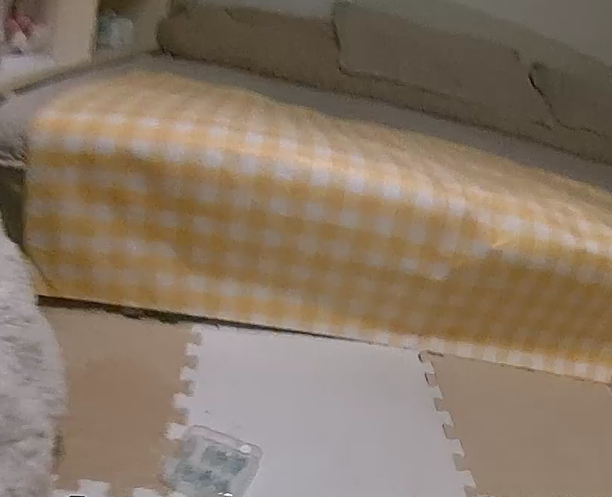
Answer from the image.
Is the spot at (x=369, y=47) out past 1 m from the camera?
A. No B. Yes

B

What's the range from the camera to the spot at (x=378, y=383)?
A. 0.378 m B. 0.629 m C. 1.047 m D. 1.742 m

B

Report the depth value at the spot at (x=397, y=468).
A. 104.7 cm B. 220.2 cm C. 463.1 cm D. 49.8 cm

D

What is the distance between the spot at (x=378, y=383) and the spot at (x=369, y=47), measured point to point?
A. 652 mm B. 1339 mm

B

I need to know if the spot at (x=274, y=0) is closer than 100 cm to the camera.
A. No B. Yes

A

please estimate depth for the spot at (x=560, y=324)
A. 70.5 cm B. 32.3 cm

A

